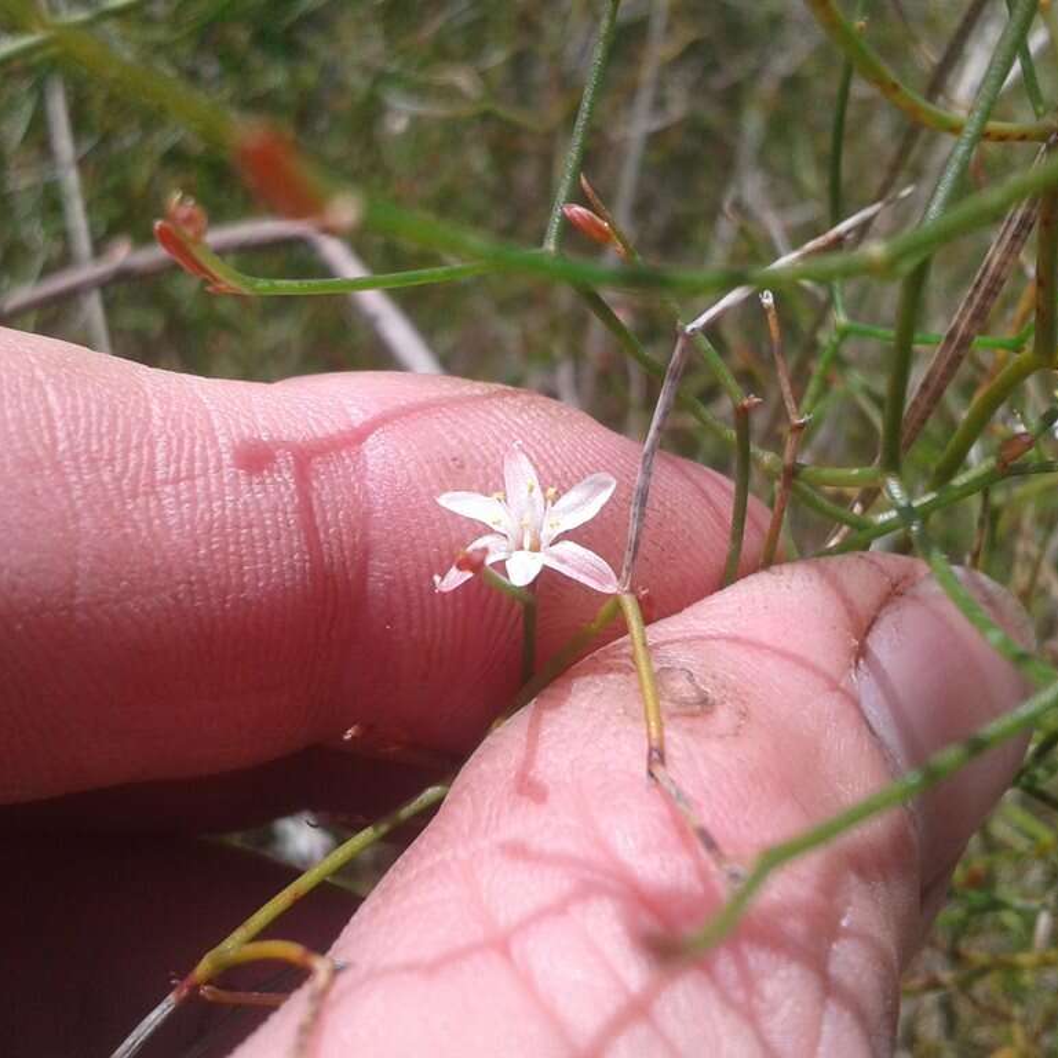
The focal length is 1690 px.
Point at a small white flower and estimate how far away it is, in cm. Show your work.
Position in the image: (532, 526)
Edge pixels: (437, 502), (610, 568)
Size in the image = sqrt((610 - 437)^2 + (568 - 502)^2) = 185 px
True size: about 1.1 cm
Distance = focal length * true size / size in the image = 1690 * 1.1 / 185 = 10.0 cm
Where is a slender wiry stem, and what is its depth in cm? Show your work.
Position in the image: (656, 739)
Edge pixels: (617, 597), (730, 882)
Size in the image = sqrt((730 - 617)^2 + (882 - 597)^2) = 307 px
True size: about 1.6 cm
Distance = focal length * true size / size in the image = 1690 * 1.6 / 307 = 8.8 cm
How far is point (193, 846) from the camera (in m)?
0.13
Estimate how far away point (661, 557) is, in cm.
11.5
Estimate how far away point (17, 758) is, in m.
0.11
